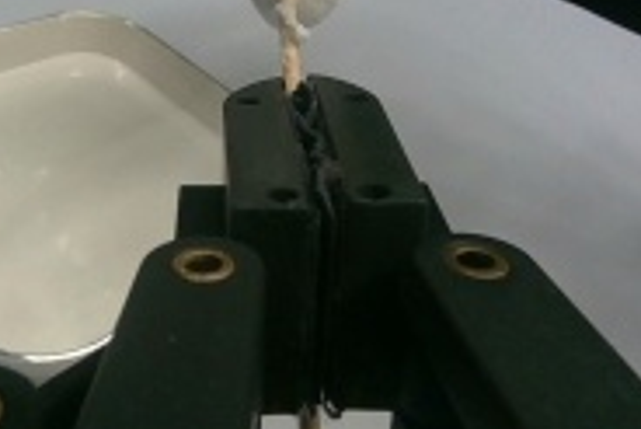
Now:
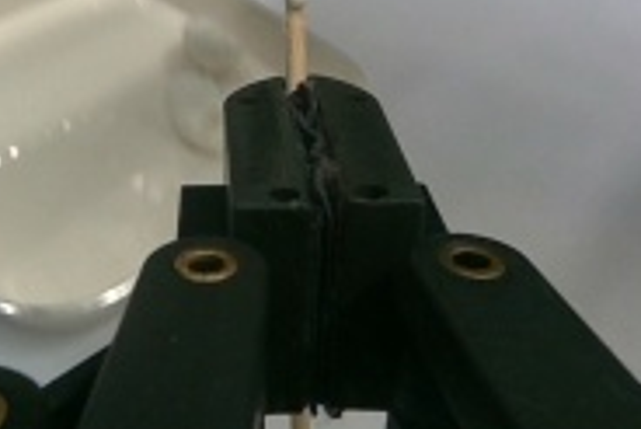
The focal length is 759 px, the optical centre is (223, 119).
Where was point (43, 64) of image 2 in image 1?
[27, 123]
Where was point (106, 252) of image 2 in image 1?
[81, 309]
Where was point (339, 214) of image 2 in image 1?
on the gripper
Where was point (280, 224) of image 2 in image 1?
on the gripper
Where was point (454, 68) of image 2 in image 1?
hidden
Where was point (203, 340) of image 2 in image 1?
on the gripper
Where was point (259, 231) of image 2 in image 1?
on the gripper
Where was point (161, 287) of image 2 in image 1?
on the gripper
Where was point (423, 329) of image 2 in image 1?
on the gripper
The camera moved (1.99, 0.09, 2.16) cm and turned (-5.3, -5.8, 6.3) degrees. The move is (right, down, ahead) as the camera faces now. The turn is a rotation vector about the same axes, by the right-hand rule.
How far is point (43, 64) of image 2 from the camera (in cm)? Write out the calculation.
In image 1: (27, 123)
Lens distortion: small
Without the rotation = (27, 123) rotated by (5.3, 5.8, -6.3) degrees = (104, 70)
Shift in x = 104 - 43 = 61 px
Pixels from centre = 104 - 223 = -119 px
Depth = (focal length · move right - pixels from centre · move ahead) / shift = (759 · 1.99 - (-119) · 2.16) / 61 = (1510.41 - (-257.04)) / 61 = 1767.45 / 61 = 29.0 cm
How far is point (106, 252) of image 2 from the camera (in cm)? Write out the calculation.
In image 1: (81, 309)
Lens distortion: small
Without the rotation = (81, 309) rotated by (5.3, 5.8, -6.3) degrees = (178, 244)
Shift in x = 178 - 106 = 72 px
Pixels from centre = 178 - 223 = -45 px
Depth = (focal length · move right - pixels from centre · move ahead) / shift = (759 · 1.99 - (-45) · 2.16) / 72 = (1510.41 - (-97.2)) / 72 = 1607.61 / 72 = 22.3 cm
